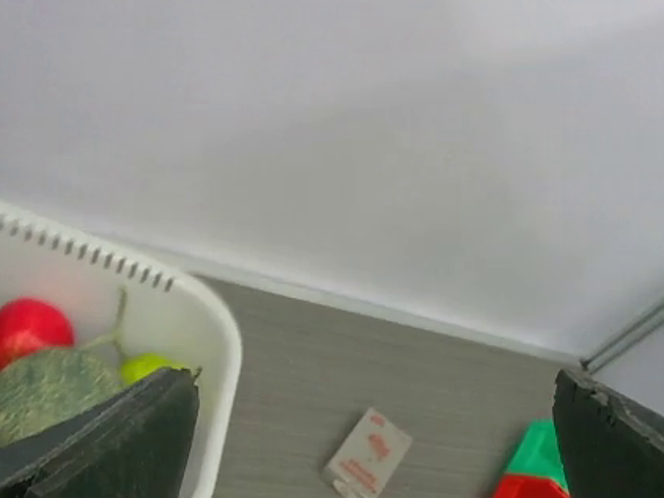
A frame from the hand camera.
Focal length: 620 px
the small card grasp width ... 2.8 inches.
